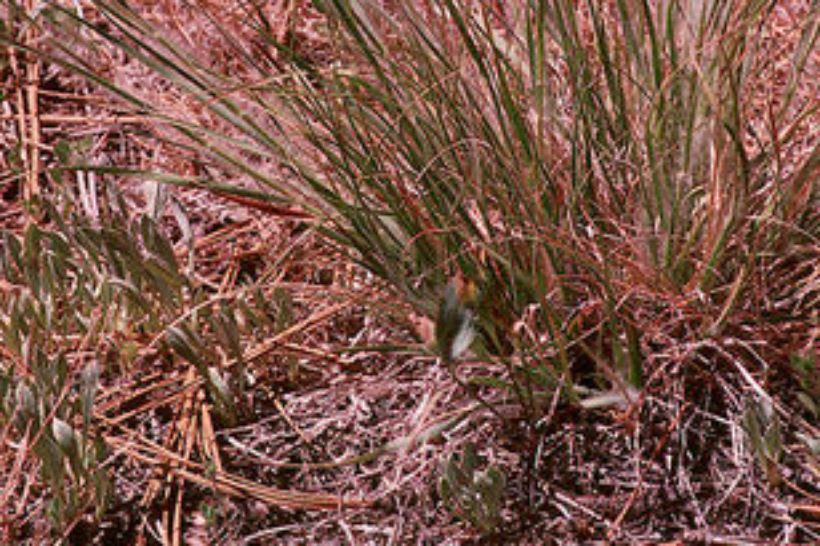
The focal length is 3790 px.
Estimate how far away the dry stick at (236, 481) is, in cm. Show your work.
Opposite edges: (109, 440), (372, 507)
True size ≈ 10.7 cm
Size in pixels = √((372 - 109)² + (507 - 440)²) = 271 px
Distance = focal length × true size / size in pixels = 3790 × 10.7 / 271 = 149.6 cm
